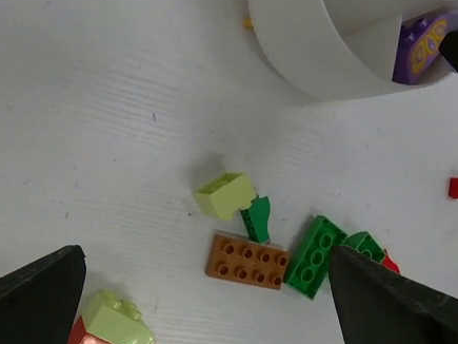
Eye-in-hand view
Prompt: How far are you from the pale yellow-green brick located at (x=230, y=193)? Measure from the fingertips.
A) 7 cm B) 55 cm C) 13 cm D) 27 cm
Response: C)

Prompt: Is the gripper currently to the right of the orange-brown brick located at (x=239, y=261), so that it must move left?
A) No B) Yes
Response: A)

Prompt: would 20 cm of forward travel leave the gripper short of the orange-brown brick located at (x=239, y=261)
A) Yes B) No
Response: B)

